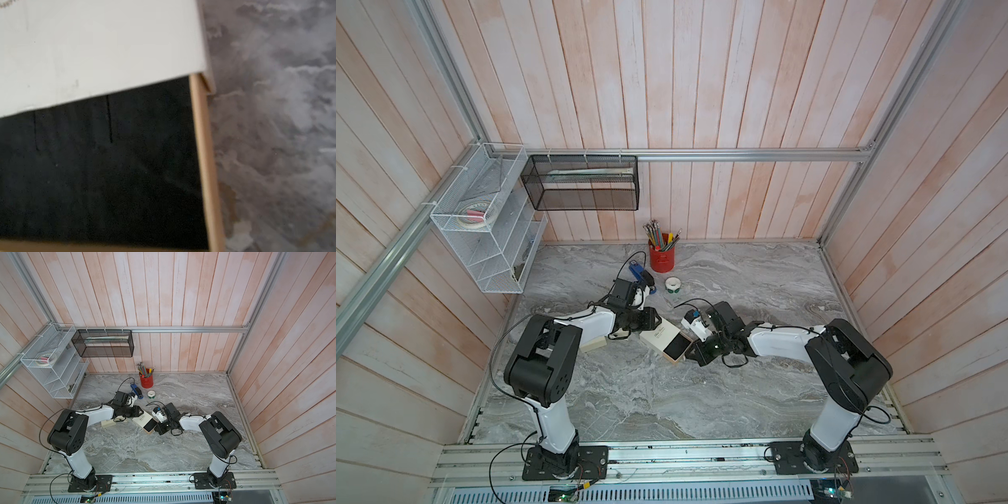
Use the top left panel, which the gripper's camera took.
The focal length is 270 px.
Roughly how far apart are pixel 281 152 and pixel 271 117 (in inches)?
0.41

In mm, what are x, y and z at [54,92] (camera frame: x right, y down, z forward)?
(-36, -10, 77)

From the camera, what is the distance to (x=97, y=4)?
76mm

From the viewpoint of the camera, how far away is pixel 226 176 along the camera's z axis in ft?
0.325

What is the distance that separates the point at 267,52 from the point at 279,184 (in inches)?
1.54

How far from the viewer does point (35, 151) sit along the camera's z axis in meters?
0.088

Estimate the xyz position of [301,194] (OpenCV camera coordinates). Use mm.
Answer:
(37, 19, 95)

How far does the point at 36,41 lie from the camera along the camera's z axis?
0.080 metres

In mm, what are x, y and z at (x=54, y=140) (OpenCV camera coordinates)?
(-40, 5, 87)

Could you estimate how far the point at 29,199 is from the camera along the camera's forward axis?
8.7 centimetres

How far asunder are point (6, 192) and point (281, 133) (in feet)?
0.314

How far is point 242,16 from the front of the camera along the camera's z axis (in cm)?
10.0

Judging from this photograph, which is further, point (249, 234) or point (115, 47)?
point (249, 234)

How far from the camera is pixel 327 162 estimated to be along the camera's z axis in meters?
0.094

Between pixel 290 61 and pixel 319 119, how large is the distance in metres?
0.018

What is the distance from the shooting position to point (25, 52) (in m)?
0.081

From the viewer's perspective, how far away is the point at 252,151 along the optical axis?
9.8cm

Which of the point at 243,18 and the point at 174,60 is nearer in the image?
the point at 174,60

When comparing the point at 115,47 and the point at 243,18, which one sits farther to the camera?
the point at 243,18

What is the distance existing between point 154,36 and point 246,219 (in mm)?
63
